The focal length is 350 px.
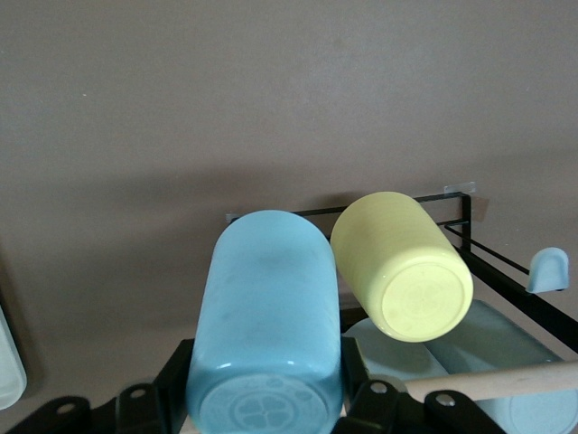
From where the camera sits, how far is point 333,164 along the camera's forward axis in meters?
0.323

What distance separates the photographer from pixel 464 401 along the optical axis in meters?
0.102

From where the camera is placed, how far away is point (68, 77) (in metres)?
0.291

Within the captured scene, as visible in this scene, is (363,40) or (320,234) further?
(363,40)

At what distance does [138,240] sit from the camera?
33.2 cm

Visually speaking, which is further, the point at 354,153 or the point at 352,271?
the point at 354,153

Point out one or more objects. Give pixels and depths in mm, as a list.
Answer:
- light blue tapered cup [267,326]: 126 mm

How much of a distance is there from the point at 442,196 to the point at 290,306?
25.4 cm

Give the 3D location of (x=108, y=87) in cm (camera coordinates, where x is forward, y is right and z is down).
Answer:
(29.5, -15.6, -11.4)

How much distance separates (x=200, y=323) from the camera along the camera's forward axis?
0.143m

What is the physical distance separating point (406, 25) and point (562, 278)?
229 mm

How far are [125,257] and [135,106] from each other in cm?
14.1

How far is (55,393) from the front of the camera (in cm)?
37.0

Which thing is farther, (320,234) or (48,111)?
(48,111)

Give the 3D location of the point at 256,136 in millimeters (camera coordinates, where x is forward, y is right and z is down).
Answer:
(313, -31, -76)

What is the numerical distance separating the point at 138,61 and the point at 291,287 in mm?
253

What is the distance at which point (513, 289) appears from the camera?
25.2 cm

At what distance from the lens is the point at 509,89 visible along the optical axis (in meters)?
0.314
